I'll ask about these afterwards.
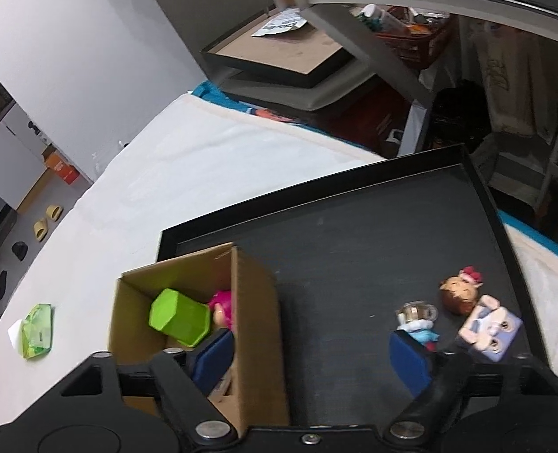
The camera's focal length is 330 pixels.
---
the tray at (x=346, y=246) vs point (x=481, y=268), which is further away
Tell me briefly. It's the tray at (x=346, y=246).
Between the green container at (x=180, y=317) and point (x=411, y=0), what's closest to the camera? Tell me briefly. It looks like point (x=411, y=0) is nearer.
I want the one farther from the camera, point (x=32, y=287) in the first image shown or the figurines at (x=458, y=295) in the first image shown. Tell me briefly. point (x=32, y=287) in the first image shown
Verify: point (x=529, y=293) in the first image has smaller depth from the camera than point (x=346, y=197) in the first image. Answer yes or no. Yes
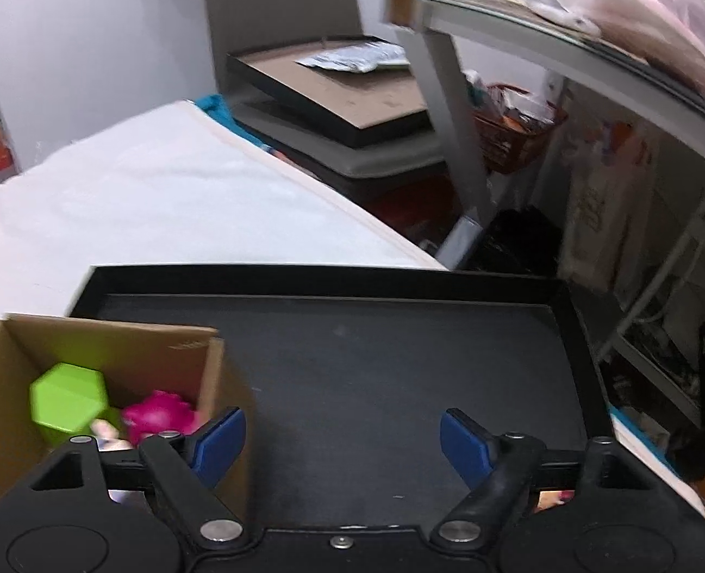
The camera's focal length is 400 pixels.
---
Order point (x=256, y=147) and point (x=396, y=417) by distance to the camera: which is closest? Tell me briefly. Point (x=396, y=417) is in front.
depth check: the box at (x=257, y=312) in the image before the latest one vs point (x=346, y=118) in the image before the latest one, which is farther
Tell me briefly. Point (x=346, y=118) in the image before the latest one is further.
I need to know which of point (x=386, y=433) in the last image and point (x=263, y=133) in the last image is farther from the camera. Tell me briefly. Point (x=263, y=133) in the last image, I'd say.
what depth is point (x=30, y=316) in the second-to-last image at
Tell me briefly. That's 47.8 centimeters.
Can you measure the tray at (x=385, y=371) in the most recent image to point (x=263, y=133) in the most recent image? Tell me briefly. Estimated: 46.3 centimeters.
